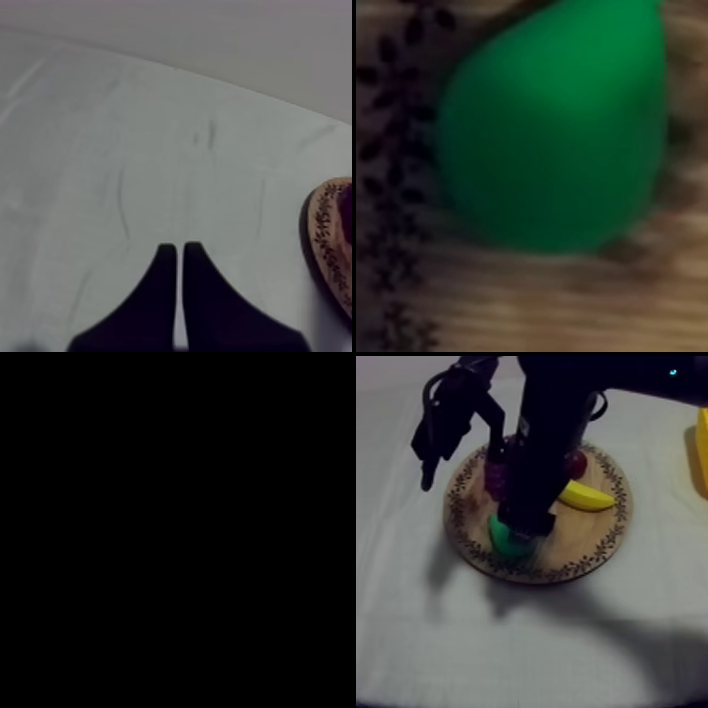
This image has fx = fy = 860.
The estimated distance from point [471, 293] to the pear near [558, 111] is 8 cm.
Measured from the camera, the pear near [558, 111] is 22 cm away.
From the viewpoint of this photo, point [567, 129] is 22 cm away.
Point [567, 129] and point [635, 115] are 2 cm apart.
